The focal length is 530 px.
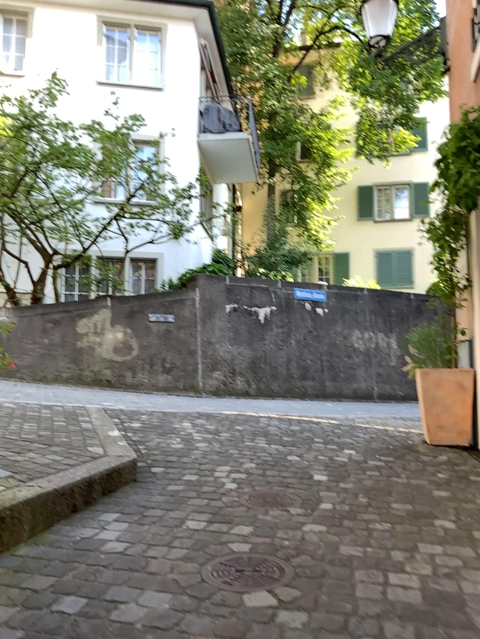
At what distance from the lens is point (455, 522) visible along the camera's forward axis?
88.7 inches

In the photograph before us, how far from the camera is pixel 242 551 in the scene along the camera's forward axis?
75.1 inches

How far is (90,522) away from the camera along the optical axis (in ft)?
7.27

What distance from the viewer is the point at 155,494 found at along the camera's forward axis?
2592 mm

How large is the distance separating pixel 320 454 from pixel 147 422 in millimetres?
1616

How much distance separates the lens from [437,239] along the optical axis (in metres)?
4.58

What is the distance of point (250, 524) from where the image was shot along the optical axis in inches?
86.3

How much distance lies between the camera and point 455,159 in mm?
3840

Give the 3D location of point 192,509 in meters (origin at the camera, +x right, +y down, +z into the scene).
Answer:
(-0.22, 0.86, 2.38)

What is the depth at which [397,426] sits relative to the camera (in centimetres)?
488

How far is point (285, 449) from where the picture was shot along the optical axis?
365cm

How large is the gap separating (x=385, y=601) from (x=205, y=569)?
58 centimetres

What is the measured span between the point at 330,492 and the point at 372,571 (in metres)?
0.94

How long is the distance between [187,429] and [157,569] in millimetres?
2528

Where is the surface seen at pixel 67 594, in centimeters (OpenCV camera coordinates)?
(-52, 83, 159)

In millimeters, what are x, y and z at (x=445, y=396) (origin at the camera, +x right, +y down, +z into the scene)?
(1668, 649, 4348)

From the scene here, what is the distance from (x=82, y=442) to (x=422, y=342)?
300 centimetres
